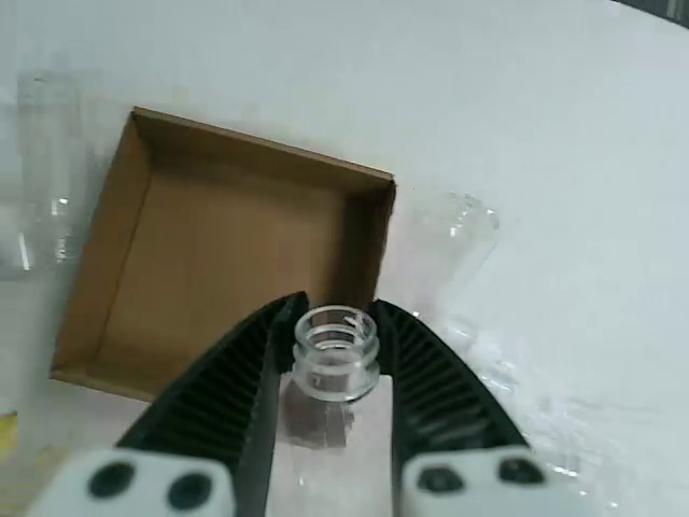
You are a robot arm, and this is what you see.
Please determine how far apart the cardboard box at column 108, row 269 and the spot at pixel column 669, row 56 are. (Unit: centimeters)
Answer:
approx. 44.2 centimeters
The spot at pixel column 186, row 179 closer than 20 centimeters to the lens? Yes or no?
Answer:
no
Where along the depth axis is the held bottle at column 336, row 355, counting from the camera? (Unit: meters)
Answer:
approx. 0.123 meters
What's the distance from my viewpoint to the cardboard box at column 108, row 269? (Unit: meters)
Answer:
approx. 0.296 meters
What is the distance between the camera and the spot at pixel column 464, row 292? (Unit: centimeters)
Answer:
approx. 33.1 centimeters
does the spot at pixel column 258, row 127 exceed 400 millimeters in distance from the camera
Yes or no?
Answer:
no
